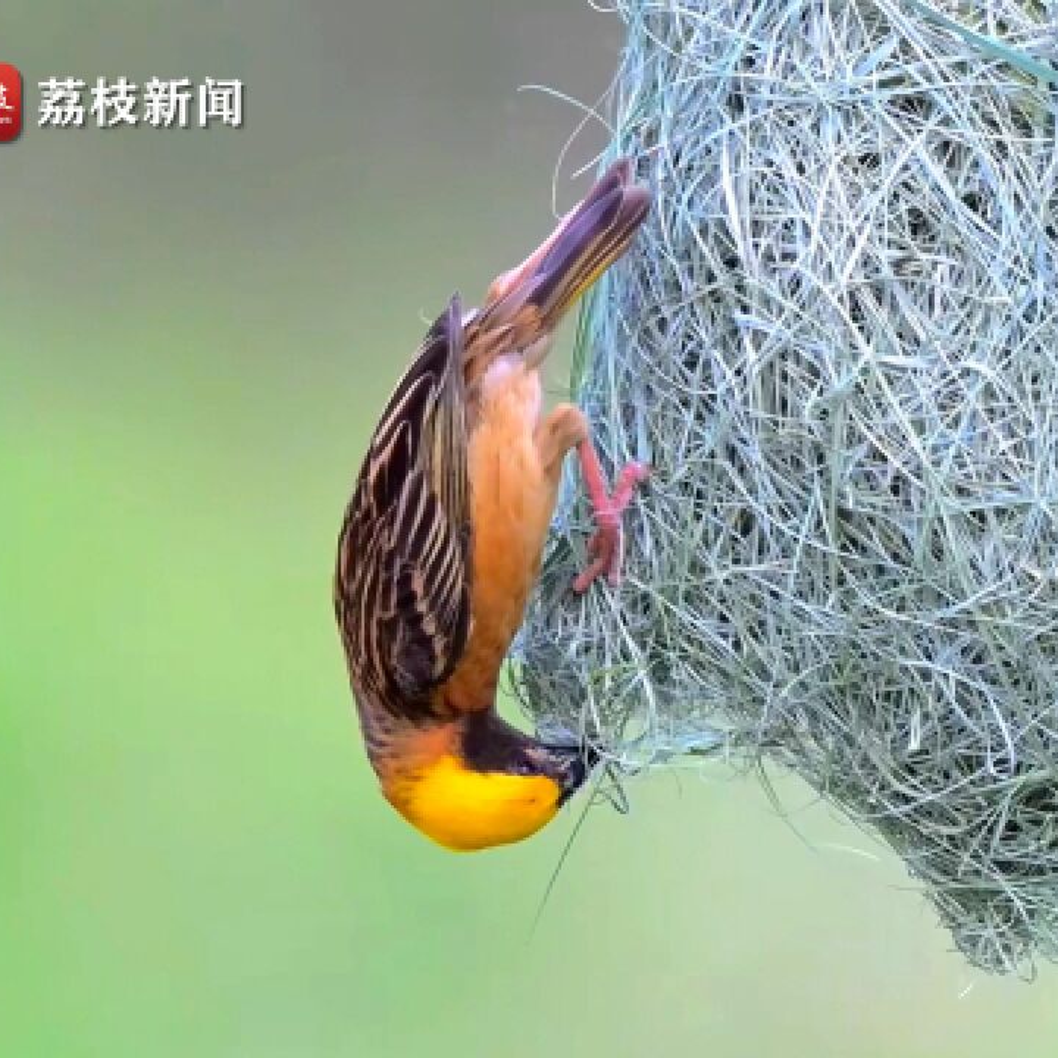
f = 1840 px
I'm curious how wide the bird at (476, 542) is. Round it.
2 in
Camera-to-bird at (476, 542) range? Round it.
13 in
